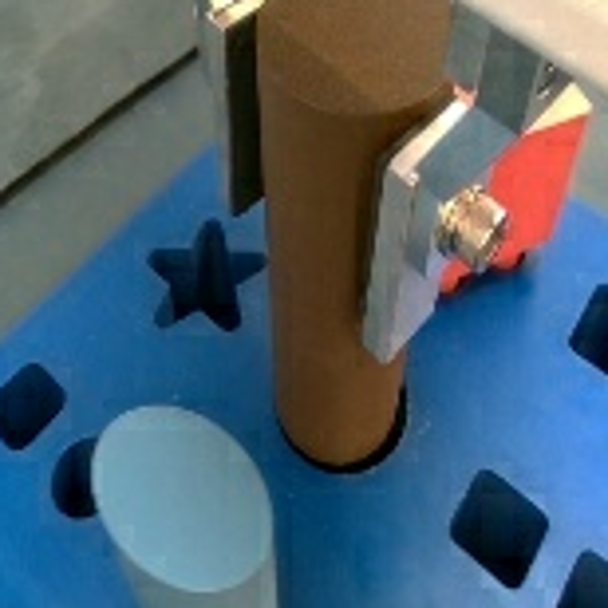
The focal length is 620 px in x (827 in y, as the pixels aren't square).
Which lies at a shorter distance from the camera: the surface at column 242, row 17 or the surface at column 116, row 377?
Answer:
surface at column 242, row 17
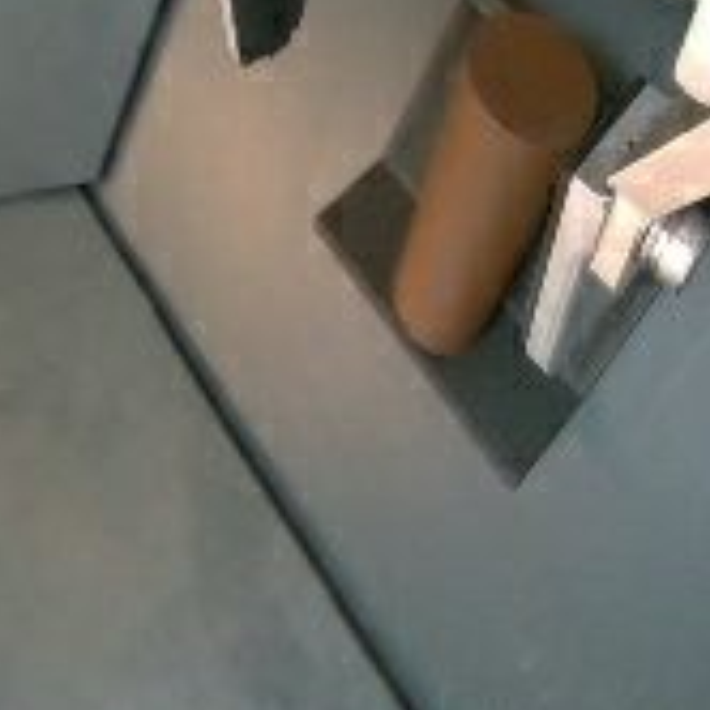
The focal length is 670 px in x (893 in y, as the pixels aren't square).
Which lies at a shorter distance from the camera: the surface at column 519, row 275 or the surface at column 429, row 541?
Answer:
surface at column 519, row 275
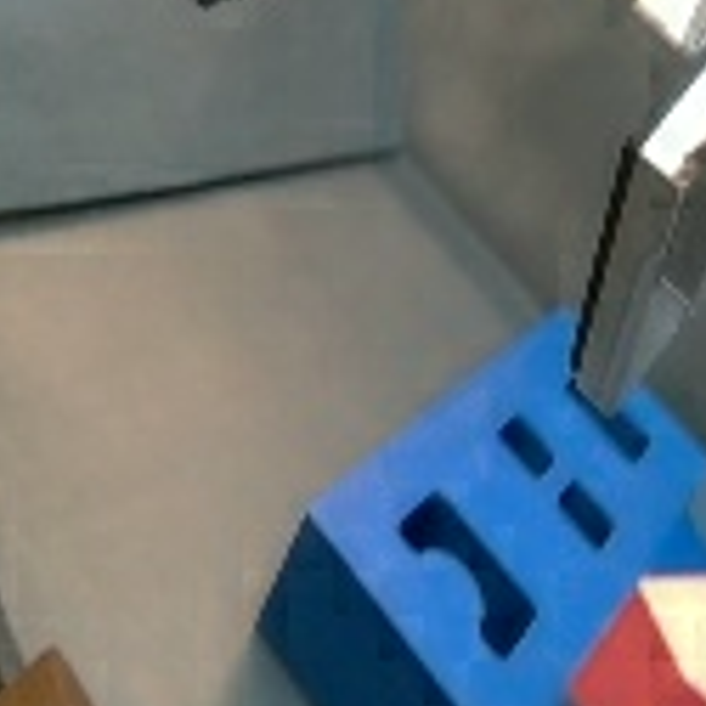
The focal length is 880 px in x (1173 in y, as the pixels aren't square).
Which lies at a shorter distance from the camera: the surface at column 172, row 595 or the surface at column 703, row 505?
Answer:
surface at column 172, row 595
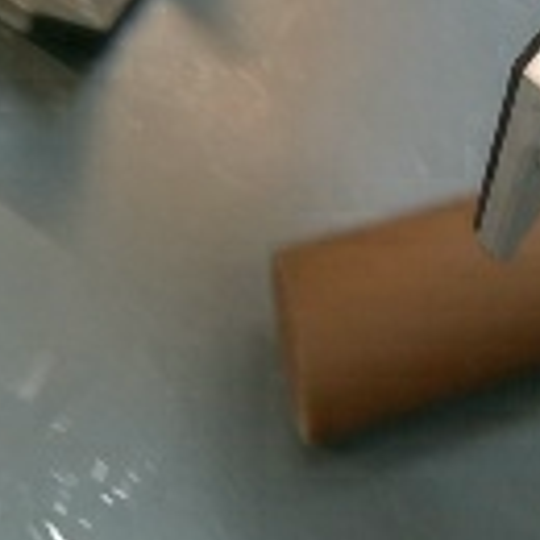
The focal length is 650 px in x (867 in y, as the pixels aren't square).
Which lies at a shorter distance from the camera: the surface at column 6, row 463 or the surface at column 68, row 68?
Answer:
surface at column 6, row 463
